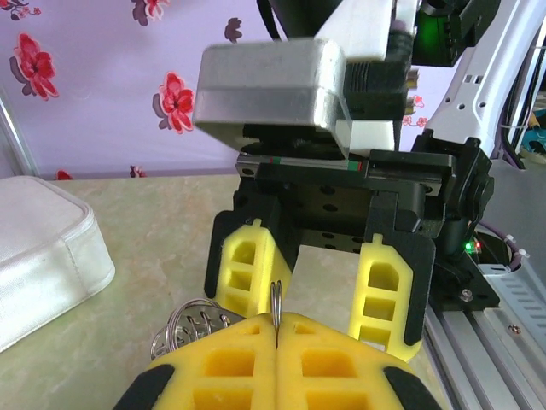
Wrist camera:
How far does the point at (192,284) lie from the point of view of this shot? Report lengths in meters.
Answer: 0.410 meters
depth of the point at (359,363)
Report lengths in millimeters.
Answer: 65 millimeters
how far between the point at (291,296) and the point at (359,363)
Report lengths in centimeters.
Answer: 32.6 centimeters
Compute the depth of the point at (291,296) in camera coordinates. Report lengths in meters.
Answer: 0.382 meters
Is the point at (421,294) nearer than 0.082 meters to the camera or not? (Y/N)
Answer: N
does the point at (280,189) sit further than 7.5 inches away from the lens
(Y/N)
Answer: N
